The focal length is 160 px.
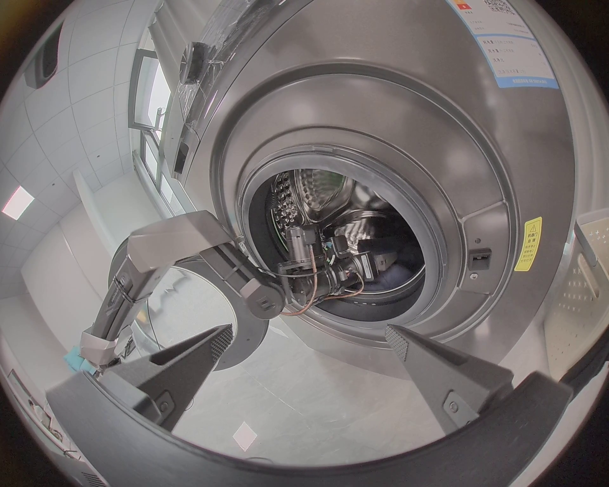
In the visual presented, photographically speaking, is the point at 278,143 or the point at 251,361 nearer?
the point at 278,143

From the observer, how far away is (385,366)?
13.54 inches

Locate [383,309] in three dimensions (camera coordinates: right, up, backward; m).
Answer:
(0.143, -0.122, -0.271)

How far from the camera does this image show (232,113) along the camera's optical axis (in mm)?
149

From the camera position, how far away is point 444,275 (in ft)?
0.450

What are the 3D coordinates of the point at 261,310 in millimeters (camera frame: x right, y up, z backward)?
(-62, -96, -219)

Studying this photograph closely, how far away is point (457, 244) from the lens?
0.117m

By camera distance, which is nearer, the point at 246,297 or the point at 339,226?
the point at 246,297

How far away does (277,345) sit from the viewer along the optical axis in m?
0.705

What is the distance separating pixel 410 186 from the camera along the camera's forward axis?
116mm

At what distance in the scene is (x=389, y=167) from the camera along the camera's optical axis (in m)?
0.118

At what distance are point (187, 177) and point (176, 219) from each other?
6.92 inches

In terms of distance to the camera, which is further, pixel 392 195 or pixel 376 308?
pixel 376 308

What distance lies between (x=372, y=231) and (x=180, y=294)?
20.79 inches

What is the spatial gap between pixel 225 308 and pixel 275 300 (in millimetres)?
207

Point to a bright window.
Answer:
(150, 104)

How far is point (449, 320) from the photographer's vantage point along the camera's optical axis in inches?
6.40

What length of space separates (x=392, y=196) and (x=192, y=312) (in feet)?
1.377
